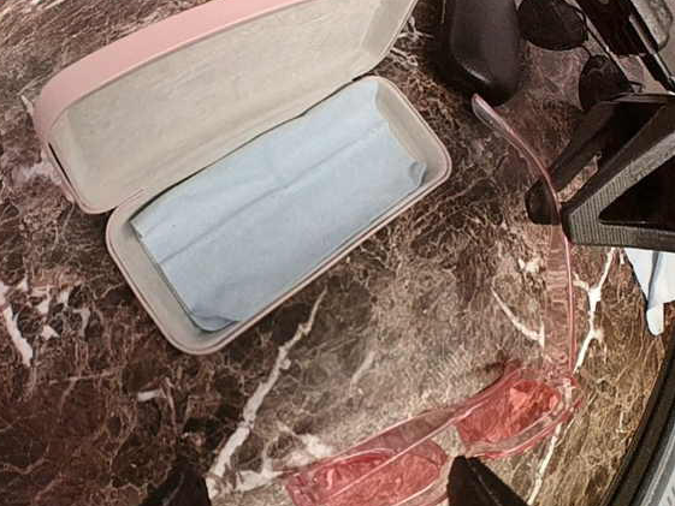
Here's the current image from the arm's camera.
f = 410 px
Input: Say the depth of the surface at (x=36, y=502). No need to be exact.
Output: 11 cm.
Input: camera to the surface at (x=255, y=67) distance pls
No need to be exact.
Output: 16 cm.
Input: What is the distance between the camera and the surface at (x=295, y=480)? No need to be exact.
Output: 16 cm.
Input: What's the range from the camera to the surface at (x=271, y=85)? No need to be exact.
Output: 17 cm.
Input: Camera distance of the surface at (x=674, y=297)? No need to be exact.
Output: 30 cm.
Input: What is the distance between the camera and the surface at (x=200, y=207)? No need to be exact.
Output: 16 cm.
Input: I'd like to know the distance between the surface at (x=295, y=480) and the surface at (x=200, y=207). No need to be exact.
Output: 12 cm.
